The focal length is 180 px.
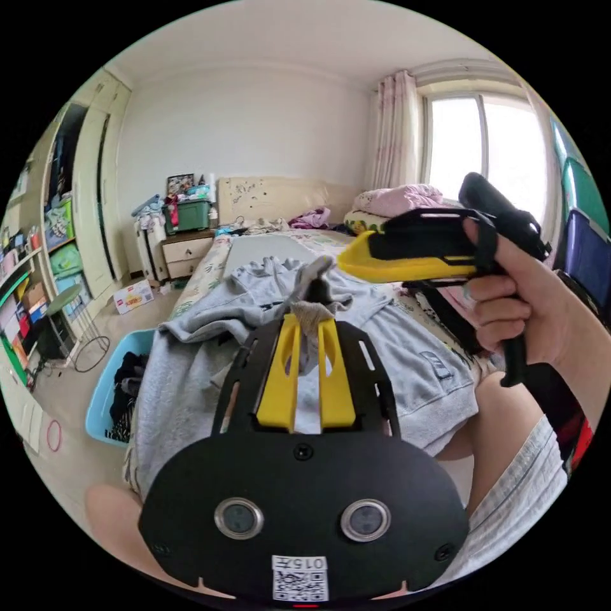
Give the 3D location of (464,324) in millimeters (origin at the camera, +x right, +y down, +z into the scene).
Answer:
(460, 36, 402)

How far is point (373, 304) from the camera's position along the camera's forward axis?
1.640ft

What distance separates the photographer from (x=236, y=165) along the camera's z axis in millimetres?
1605

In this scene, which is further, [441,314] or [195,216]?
[195,216]

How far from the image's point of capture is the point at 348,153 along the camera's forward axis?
1.89m

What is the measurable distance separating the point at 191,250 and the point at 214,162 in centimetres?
115.6

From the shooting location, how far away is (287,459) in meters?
0.04

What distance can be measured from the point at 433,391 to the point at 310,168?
2.62m

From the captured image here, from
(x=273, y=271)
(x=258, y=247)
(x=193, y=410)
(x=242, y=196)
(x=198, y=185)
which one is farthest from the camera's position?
(x=242, y=196)

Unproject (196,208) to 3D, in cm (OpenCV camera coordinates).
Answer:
(-113.3, -106.6, 145.5)

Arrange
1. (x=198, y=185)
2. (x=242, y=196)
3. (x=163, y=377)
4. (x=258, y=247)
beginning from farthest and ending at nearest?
(x=242, y=196), (x=198, y=185), (x=258, y=247), (x=163, y=377)

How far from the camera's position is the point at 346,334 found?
102 millimetres

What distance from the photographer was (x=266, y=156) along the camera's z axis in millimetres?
1670

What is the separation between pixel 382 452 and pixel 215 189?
242.7cm

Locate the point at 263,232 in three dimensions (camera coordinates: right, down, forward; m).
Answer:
(-0.429, -0.790, 1.654)

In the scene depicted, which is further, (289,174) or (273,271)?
(289,174)

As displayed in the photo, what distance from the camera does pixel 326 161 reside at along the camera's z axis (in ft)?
6.26

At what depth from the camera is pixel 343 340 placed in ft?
0.32

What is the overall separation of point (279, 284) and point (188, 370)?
0.39 metres

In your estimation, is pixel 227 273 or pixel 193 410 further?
pixel 227 273

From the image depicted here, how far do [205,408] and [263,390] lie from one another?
0.21 m

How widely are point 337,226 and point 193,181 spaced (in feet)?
5.97

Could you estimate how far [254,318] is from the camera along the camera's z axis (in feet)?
1.12
